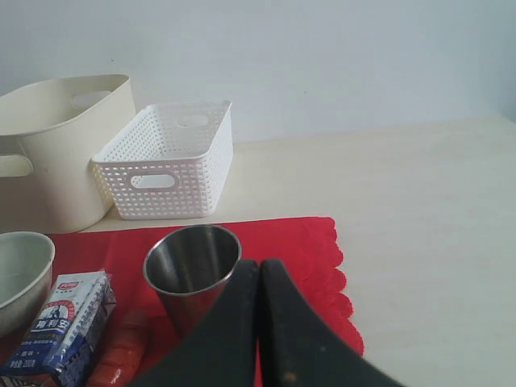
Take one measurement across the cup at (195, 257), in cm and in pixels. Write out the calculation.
Real span ≈ 7.7 cm
Edges: (162, 303), (219, 226)
Apparent span = √((219 - 162)² + (303 - 226)²) = 96 px
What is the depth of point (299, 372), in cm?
6.4
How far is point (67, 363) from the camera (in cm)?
28.9
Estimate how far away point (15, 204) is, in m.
0.48
